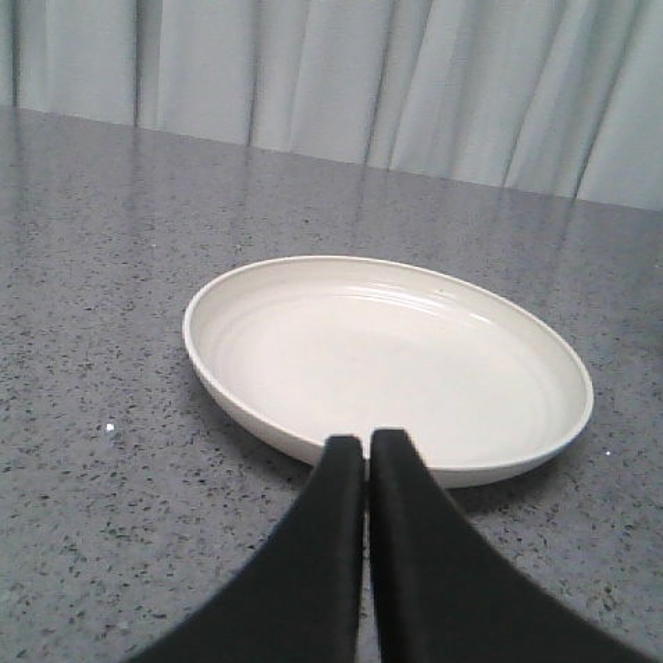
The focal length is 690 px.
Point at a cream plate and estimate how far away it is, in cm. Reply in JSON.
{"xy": [392, 346], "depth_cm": 37.1}
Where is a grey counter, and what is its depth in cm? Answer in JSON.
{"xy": [60, 459], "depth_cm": 26.4}
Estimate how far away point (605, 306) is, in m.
0.496
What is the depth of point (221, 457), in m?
0.278
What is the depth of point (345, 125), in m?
0.745
